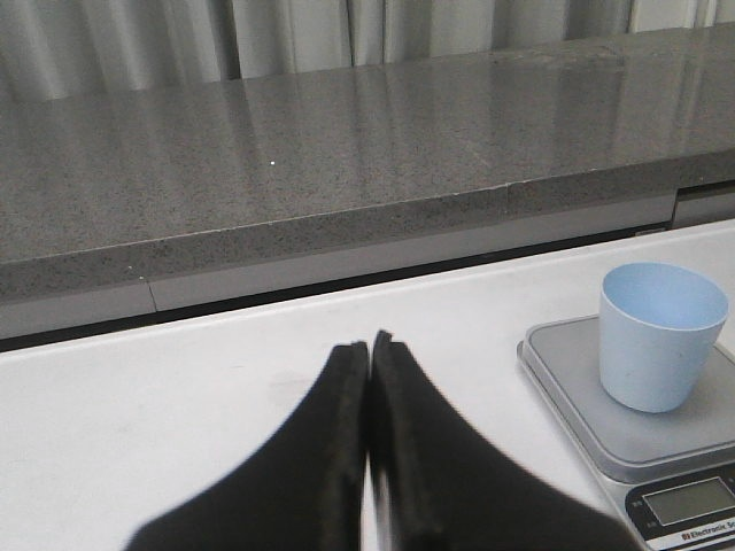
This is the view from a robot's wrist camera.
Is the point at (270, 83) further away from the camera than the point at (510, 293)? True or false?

True

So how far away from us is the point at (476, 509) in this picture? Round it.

About 6 centimetres

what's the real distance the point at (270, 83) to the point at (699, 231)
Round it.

About 73 centimetres

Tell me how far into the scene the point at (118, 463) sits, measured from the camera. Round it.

About 42 centimetres

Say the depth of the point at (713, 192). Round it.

About 67 centimetres

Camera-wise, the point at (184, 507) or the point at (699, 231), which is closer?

The point at (184, 507)

